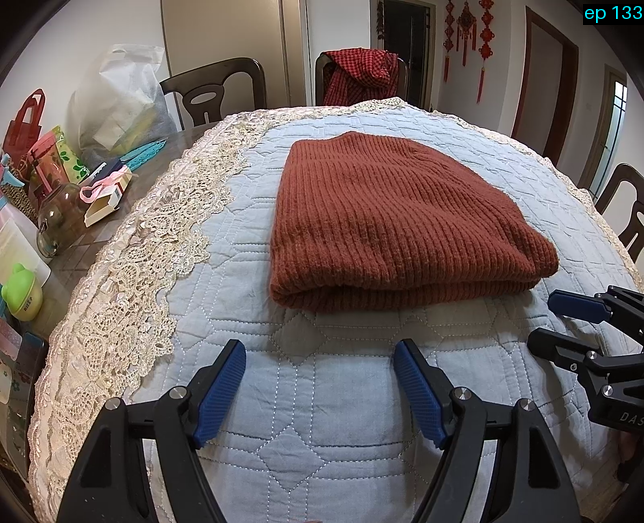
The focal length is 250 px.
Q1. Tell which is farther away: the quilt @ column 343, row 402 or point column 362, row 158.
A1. point column 362, row 158

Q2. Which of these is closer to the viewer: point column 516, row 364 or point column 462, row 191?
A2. point column 516, row 364

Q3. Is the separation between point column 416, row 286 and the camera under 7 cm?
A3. no

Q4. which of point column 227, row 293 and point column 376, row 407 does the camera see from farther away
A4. point column 227, row 293

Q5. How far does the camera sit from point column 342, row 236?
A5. 11.5 cm

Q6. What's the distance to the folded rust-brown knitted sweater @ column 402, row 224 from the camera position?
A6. 11.6 cm

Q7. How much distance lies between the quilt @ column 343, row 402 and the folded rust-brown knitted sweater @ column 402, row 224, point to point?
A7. 8.9 cm

